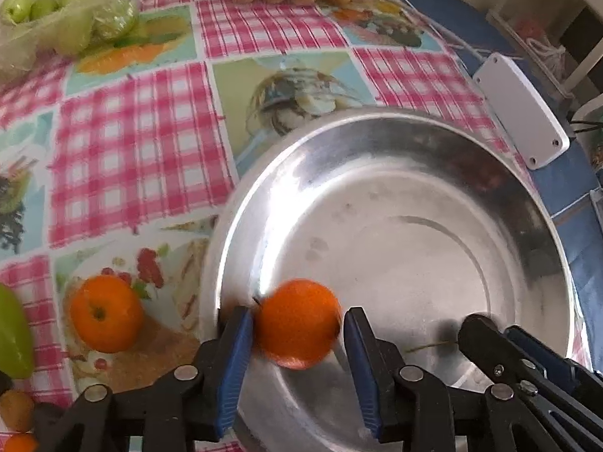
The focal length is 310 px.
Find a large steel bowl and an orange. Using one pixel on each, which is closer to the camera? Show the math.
Large steel bowl: at (391, 207), depth ≈ 18.1 cm
Orange: at (296, 325), depth ≈ 11.5 cm
Depths: 11.5 < 18.1
Answer: orange
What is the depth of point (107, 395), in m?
0.062
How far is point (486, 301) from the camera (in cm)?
17.0
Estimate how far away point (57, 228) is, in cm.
14.5
